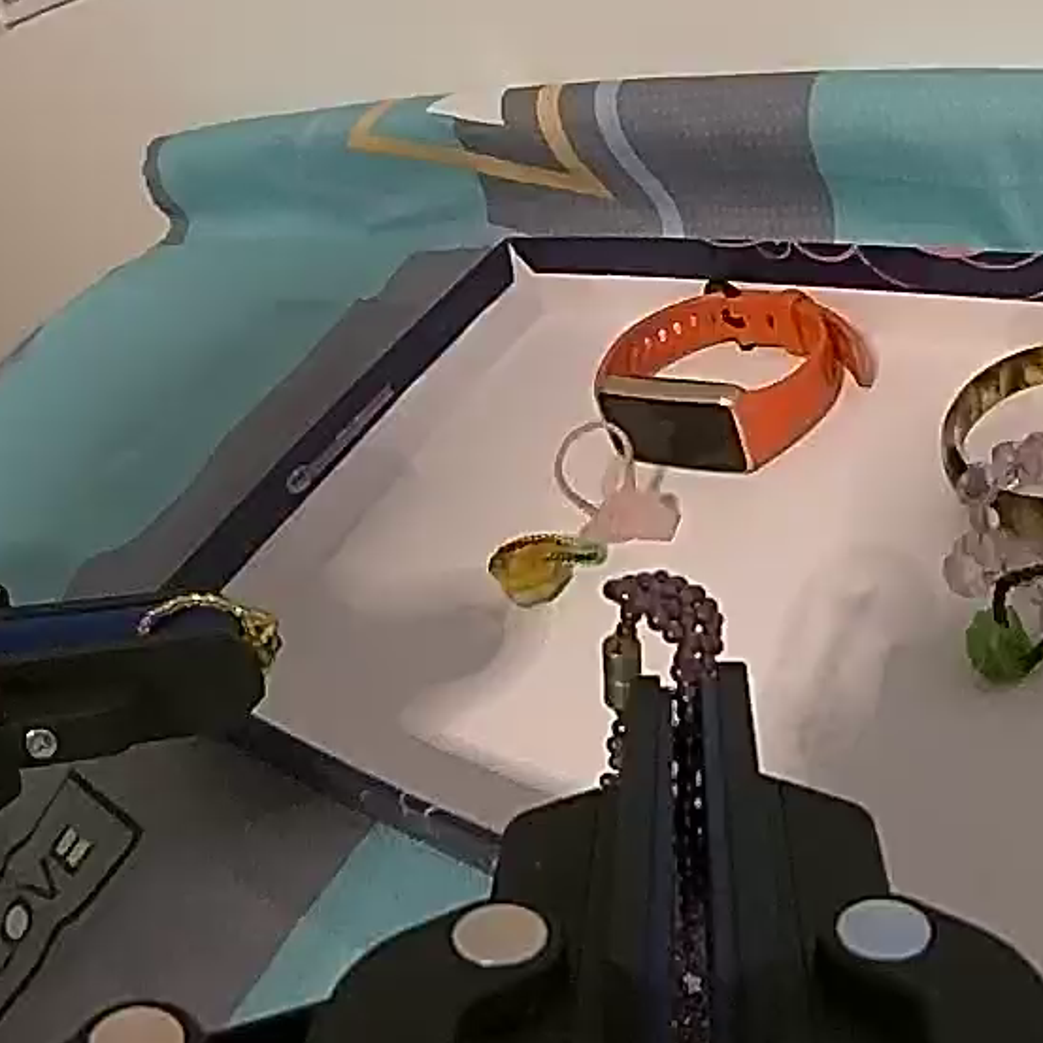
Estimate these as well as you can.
Question: Passing an item from the spot of the green bead at (998, 647) to the spot of the orange watch, which image direction does it move: right or left?
Answer: Left.

Question: Leave the rightmost of the two items and take the other. Which one gets taken, the orange watch or the green bead at (998, 647)?
Answer: The orange watch.

